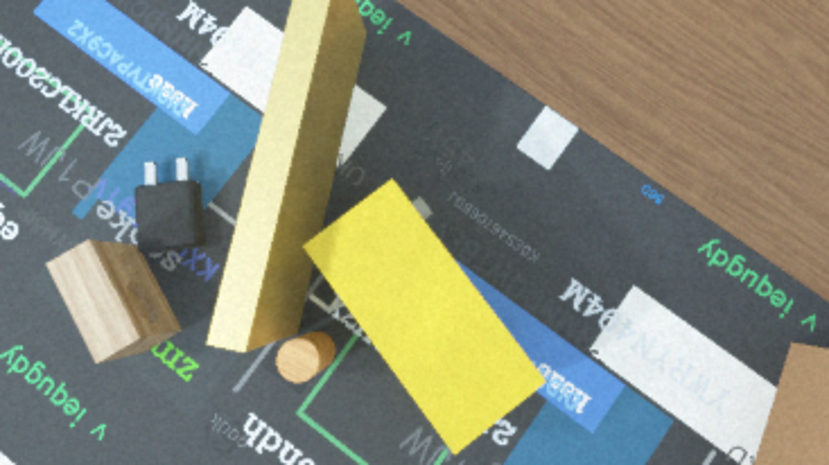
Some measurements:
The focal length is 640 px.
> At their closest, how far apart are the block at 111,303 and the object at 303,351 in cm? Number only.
8.1
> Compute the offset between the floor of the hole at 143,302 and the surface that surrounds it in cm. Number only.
0.7
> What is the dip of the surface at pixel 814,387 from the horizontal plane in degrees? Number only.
90
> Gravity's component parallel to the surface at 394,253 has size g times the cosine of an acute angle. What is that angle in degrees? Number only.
90
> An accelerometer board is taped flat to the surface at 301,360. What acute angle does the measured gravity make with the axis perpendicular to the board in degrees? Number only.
0
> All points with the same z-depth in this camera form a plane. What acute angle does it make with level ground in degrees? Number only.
5
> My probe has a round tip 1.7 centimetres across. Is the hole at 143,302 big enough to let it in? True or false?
true
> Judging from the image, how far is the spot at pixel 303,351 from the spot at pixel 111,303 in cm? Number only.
11.8
